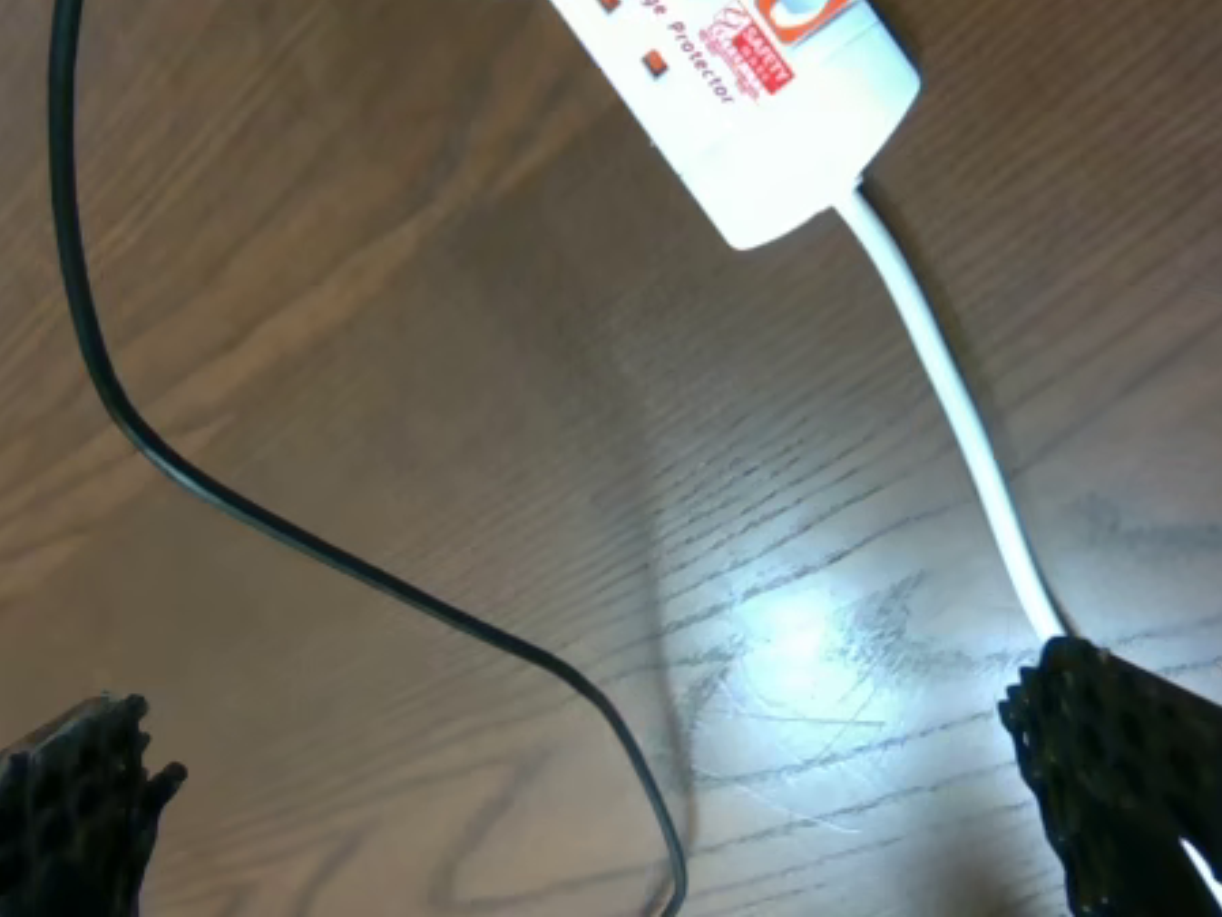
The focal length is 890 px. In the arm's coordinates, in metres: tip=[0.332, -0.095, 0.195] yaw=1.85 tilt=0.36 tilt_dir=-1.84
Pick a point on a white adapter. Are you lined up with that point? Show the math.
White adapter: at (730, 31)
Going straight down, the gripper lands at: (748, 382)
Offset right in the image ≈ -0.007 m
Offset up in the image ≈ 0.101 m
Image right, in the arm's axes = (cos(yaw), sin(yaw)) = (cos(1.85), sin(1.85)) = (-0.276, 0.961)
Image up, in the arm's axes = (-sin(yaw), cos(yaw)) = (-0.961, -0.276)
Move = offset right × image right + offset up × image up = -0.007 × (-0.276, 0.961) + 0.101 × (-0.961, -0.276) = (-0.095, -0.035) m
New position = tip + move = (0.332, -0.095) + (-0.095, -0.035) = (0.237, -0.130) m
Distance to move = √((-0.095)² + (-0.035)²) = 0.101 m
Lined up (within 0.02 m)? 0.101 ≥ 0.02, so no
